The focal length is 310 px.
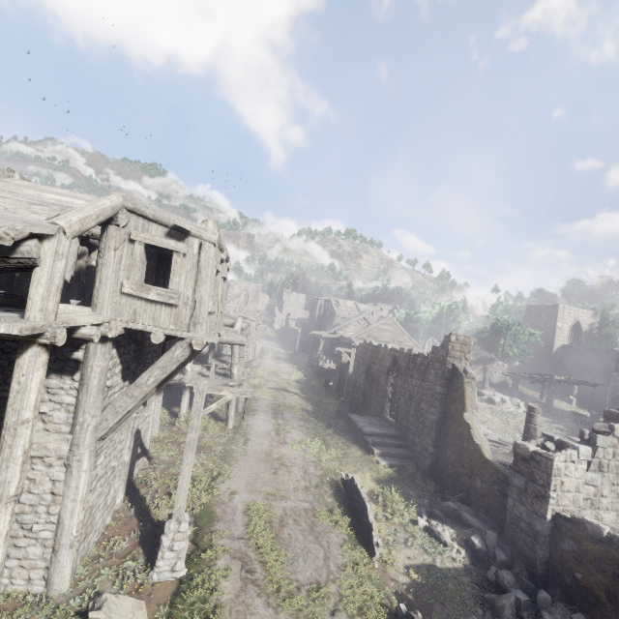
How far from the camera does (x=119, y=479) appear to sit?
9.54m

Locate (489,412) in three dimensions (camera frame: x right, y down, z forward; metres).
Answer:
(14.88, 8.50, 25.53)

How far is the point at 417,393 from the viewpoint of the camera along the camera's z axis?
17.1m

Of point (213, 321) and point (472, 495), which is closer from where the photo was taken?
point (213, 321)

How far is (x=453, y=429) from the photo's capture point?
45.6 ft

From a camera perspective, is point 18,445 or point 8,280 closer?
point 18,445

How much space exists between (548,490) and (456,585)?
3.89m

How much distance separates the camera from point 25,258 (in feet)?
16.8

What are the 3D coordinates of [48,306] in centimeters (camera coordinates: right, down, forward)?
(-443, -6, 526)

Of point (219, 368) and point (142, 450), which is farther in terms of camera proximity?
point (219, 368)

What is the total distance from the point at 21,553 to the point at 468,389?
598 inches

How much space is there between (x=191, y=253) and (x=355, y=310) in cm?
4773

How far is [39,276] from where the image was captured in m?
5.17

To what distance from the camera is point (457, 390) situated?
14062mm

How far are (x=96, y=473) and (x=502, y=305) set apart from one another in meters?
68.8

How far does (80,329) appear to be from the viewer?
6.11 metres

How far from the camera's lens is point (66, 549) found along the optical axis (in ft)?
22.9

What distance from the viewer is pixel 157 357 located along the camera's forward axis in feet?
38.9

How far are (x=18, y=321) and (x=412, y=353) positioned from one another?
1706cm

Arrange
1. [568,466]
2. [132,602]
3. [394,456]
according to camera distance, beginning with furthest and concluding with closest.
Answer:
[394,456]
[568,466]
[132,602]

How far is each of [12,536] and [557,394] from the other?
149ft

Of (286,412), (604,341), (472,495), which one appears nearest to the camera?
(472,495)

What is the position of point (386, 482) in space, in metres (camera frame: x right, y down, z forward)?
(3.41, 7.66, 13.73)
